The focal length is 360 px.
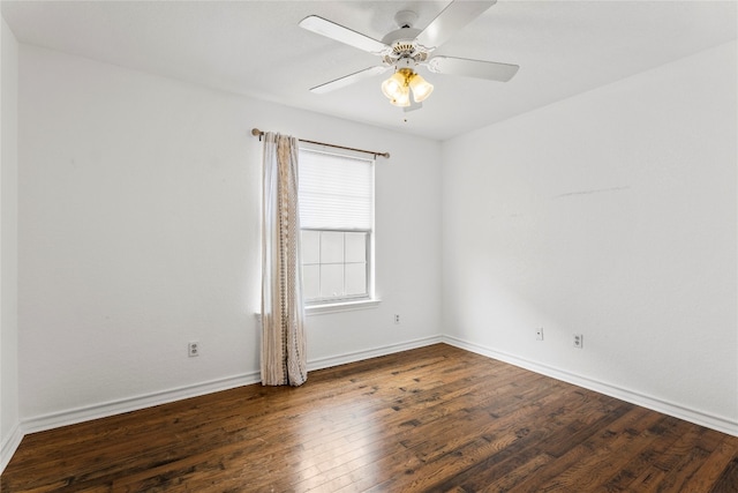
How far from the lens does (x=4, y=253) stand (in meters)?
2.14

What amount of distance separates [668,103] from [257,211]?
3.39 m

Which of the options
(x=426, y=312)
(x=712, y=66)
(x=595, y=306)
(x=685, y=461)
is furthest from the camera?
(x=426, y=312)

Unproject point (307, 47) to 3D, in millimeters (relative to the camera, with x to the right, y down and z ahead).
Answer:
(-414, -1332, 2439)

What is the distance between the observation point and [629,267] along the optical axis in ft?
9.57

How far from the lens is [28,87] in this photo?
7.99 feet

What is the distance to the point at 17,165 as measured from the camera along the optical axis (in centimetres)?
239

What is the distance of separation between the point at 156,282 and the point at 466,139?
356 centimetres

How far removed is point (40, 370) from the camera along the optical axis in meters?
2.46

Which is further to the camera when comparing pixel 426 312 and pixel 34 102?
pixel 426 312

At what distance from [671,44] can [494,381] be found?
287 centimetres

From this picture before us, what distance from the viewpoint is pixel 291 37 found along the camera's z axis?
232 centimetres

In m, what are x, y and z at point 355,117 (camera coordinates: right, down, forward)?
(-0.14, -1.35, 3.78)

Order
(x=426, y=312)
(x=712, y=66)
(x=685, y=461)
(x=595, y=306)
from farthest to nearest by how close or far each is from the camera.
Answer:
(x=426, y=312) > (x=595, y=306) > (x=712, y=66) > (x=685, y=461)

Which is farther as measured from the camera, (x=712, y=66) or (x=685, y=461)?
(x=712, y=66)

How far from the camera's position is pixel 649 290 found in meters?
2.80

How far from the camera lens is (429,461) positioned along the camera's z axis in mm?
2105

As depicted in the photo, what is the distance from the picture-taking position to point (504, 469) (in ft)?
6.70

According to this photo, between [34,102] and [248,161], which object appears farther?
[248,161]

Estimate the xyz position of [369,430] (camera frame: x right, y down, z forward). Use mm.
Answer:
(4, 1240, 2457)

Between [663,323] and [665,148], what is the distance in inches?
51.7

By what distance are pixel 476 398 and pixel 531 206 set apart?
194cm

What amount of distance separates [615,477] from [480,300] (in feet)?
7.56
